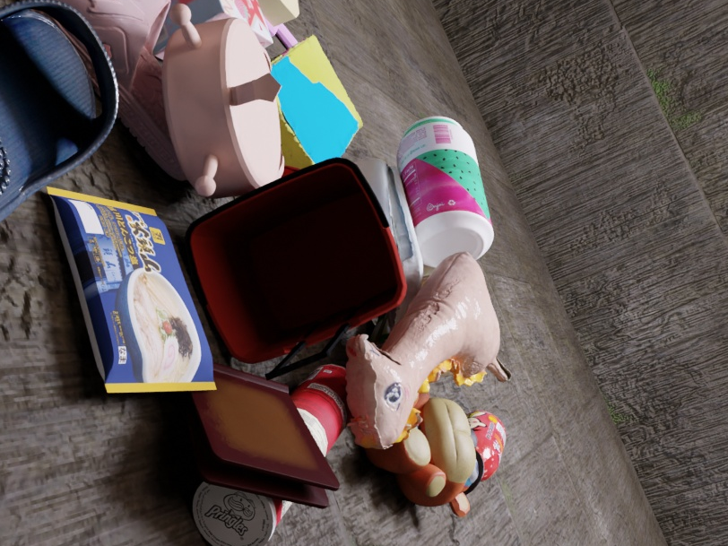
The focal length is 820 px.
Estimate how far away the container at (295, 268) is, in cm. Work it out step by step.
Edge pixels: (204, 309), (389, 225)
Physical size: about 14.7 cm
Size in pixels = sqrt((389 - 204)^2 + (309 - 225)^2) = 203 px
Depth = focal length * physical size / size in pixels = 820 * 14.7 / 203 = 59.4 cm
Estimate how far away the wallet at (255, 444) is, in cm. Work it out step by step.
Edge pixels: (183, 418), (346, 418)
Physical size: about 10.1 cm
Size in pixels = 346 - 183 = 163 px
Depth = focal length * physical size / size in pixels = 820 * 10.1 / 163 = 50.8 cm
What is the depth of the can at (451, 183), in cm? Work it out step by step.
Edge pixels: (427, 117), (458, 252)
Physical size: about 15.2 cm
Size in pixels = sqrt((458 - 427)^2 + (252 - 117)^2) = 139 px
Depth = focal length * physical size / size in pixels = 820 * 15.2 / 139 = 89.7 cm
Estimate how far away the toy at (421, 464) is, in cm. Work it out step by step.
Edge pixels: (428, 398), (464, 515)
Physical size: about 11.7 cm
Size in pixels = sqrt((464 - 428)^2 + (515 - 398)^2) = 122 px
Depth = focal length * physical size / size in pixels = 820 * 11.7 / 122 = 78.6 cm
